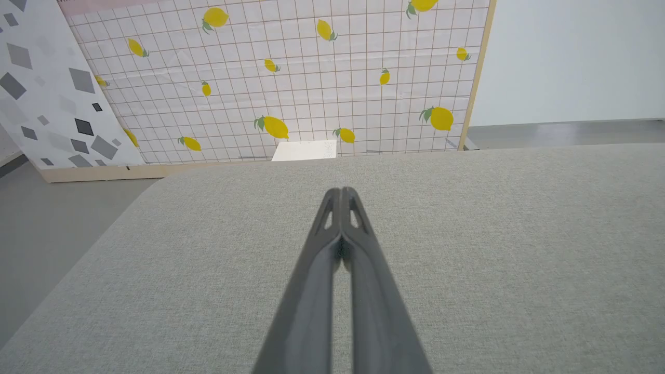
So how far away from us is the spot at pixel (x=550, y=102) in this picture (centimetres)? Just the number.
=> 103.1
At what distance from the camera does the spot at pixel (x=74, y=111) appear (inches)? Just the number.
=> 35.9
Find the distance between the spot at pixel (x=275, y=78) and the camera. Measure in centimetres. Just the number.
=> 82.9
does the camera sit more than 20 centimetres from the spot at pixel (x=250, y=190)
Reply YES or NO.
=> YES
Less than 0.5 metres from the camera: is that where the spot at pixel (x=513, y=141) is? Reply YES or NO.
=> NO
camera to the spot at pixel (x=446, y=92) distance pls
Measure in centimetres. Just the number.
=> 84.1
